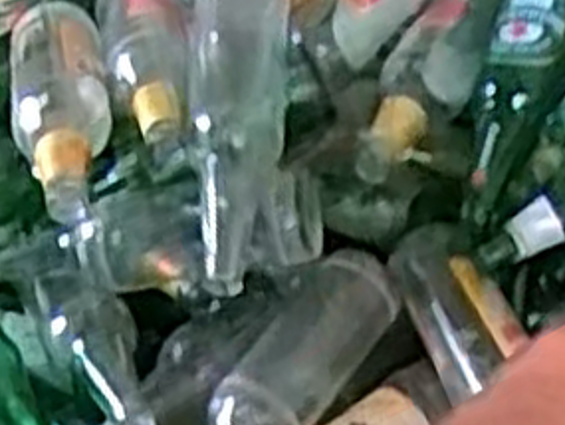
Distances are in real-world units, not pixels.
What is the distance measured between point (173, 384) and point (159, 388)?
1.1 centimetres

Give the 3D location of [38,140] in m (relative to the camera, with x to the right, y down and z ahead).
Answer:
(-0.172, -0.051, 0.981)

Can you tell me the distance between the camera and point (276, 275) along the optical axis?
1.082 metres

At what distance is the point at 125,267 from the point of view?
106.3 centimetres

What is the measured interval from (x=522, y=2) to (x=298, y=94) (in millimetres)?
215

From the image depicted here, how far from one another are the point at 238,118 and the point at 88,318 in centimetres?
19.0

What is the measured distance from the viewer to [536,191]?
1.108m

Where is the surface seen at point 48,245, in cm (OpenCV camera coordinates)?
(-17.7, 2.5, 105.5)

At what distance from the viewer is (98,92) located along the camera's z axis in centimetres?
106.0

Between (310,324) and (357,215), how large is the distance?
0.216 meters

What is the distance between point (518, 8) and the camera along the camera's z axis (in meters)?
1.159

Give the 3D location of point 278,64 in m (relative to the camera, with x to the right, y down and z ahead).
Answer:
(-0.003, -0.110, 1.036)

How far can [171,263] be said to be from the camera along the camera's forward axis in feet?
3.475

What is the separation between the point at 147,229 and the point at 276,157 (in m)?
0.123

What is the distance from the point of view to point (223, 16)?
1.080 m

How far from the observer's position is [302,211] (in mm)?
1007

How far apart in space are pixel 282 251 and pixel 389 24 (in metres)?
0.333

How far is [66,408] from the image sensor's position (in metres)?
1.053
